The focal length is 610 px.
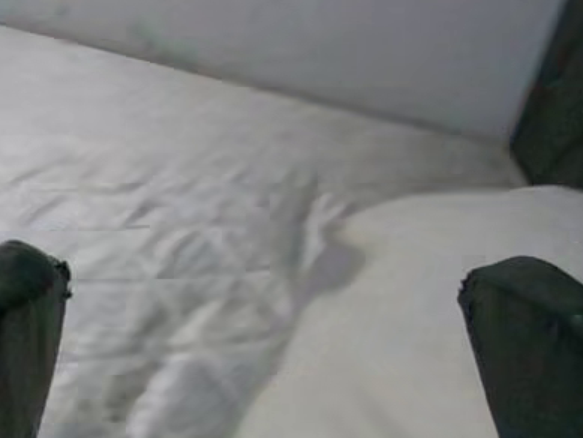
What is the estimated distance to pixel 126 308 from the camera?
1.609 feet

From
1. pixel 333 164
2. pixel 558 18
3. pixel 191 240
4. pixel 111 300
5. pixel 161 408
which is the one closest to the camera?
pixel 161 408

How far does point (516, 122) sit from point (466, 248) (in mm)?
948

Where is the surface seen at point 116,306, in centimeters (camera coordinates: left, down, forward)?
(14.5, 7.2, 48.9)

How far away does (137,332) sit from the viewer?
466mm

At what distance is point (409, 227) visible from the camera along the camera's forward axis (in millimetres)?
415

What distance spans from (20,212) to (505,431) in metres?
0.583

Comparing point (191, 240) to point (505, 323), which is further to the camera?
point (191, 240)

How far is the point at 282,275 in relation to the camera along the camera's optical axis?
60.7 centimetres

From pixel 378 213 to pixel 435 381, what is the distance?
0.846ft

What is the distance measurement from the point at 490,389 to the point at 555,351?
2.2 cm

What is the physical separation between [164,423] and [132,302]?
5.41 inches

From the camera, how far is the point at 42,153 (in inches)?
29.03

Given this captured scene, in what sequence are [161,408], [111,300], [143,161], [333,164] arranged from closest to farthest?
[161,408] < [111,300] < [143,161] < [333,164]

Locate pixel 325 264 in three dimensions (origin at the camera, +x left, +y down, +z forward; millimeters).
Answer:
(-24, 33, 446)

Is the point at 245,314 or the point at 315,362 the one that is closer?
the point at 315,362

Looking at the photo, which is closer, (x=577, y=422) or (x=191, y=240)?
(x=577, y=422)

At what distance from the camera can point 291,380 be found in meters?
0.300

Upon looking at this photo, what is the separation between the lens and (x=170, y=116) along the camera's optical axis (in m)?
0.993

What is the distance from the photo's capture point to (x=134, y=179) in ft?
2.394

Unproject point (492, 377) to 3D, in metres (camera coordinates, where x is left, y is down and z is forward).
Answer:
(-0.031, 0.025, 0.098)

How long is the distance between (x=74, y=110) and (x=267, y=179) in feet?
1.084

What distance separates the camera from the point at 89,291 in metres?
0.496
